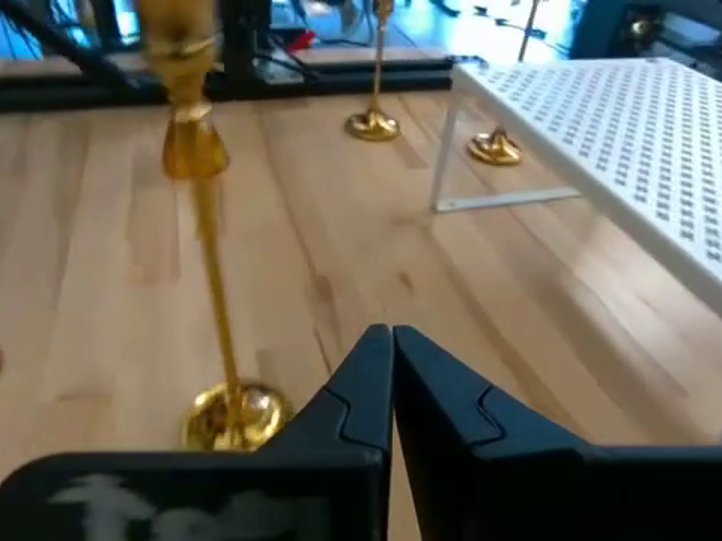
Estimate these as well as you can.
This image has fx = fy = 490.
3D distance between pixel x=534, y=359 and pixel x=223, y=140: 40.4 centimeters
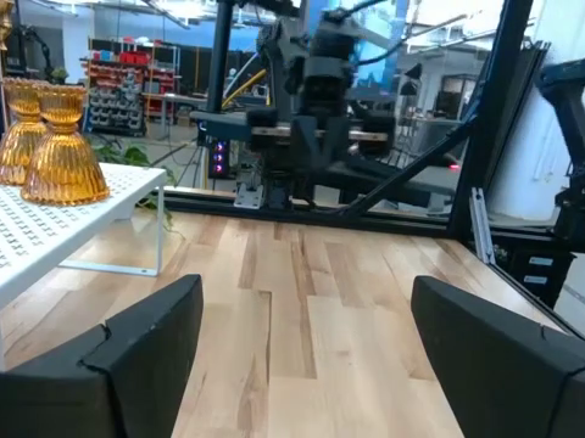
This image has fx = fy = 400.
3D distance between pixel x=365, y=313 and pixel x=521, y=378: 43.8 centimeters
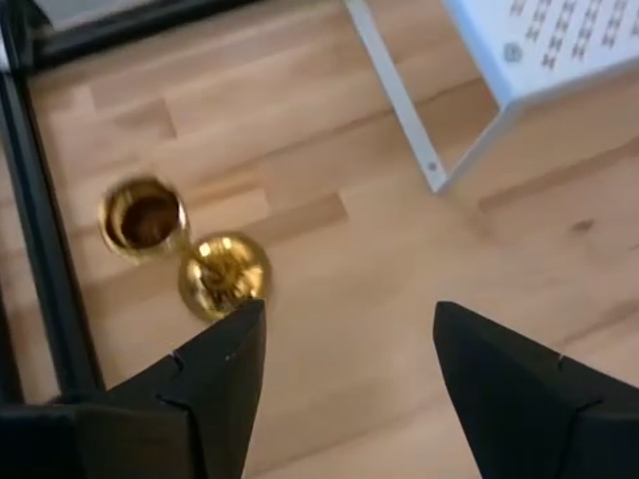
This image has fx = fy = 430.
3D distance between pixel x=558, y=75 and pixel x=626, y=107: 20.6 centimeters
